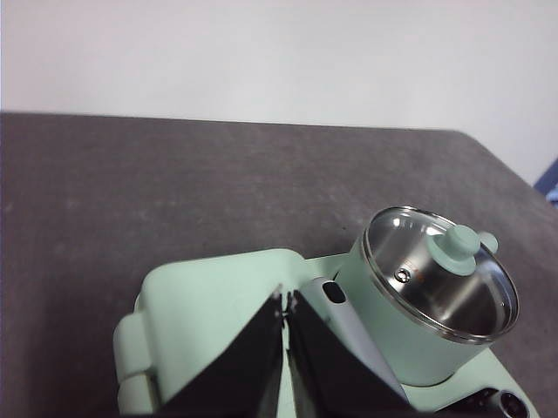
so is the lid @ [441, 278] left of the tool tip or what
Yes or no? No
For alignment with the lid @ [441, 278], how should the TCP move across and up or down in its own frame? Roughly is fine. Right 17 centimetres / down 14 centimetres
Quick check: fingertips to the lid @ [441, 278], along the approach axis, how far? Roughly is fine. 25 centimetres
